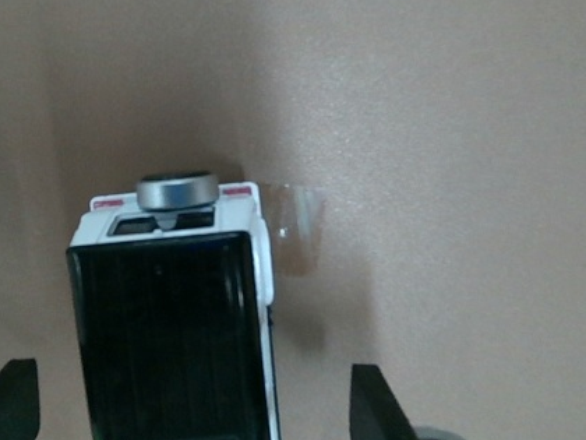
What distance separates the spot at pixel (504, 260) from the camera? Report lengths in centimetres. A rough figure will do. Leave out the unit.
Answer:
19
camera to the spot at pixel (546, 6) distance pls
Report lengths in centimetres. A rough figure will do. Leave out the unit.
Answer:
17
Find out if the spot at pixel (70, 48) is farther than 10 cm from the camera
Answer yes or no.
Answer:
Yes
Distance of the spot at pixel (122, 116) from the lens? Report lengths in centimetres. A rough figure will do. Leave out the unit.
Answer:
16
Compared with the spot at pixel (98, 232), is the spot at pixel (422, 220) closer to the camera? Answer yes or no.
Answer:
No
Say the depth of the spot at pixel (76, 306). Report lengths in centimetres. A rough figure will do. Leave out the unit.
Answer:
12
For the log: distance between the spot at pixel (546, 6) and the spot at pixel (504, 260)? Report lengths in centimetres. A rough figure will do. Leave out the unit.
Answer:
8
